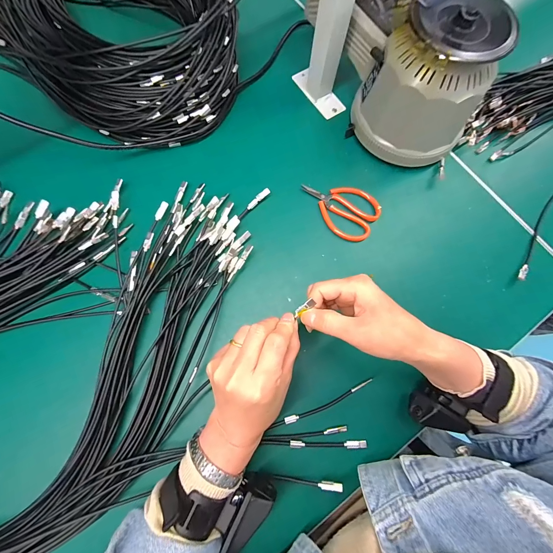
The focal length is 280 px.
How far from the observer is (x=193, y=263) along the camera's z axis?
0.363m

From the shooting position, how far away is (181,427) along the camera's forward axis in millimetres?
328

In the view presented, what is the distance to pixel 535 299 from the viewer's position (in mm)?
358

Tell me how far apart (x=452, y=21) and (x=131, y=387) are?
544 millimetres

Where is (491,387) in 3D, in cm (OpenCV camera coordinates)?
(20.1, 10.4, 25.8)

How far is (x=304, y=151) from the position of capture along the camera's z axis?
412mm

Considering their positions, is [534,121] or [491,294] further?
[534,121]

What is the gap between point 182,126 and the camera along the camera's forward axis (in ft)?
1.315

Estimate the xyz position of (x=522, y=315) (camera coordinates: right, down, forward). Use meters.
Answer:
(0.318, 0.051, 0.357)

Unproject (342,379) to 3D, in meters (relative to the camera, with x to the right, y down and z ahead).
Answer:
(0.084, 0.131, 0.351)

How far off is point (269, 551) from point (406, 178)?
505 mm

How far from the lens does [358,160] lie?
0.410m

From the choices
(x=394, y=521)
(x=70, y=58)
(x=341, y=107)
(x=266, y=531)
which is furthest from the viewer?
(x=341, y=107)

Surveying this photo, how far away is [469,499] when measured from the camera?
0.204 meters

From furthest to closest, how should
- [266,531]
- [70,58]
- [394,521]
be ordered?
[70,58] → [266,531] → [394,521]

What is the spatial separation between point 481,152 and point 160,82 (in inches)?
18.76

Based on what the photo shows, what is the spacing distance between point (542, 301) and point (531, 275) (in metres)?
0.036

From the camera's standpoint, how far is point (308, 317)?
248mm

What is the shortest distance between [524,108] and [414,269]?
318 mm

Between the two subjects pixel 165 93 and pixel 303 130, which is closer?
pixel 165 93

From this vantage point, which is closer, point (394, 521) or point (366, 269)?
point (394, 521)

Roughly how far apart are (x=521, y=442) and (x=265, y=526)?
28.3 cm

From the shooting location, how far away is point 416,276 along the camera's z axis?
1.242 feet
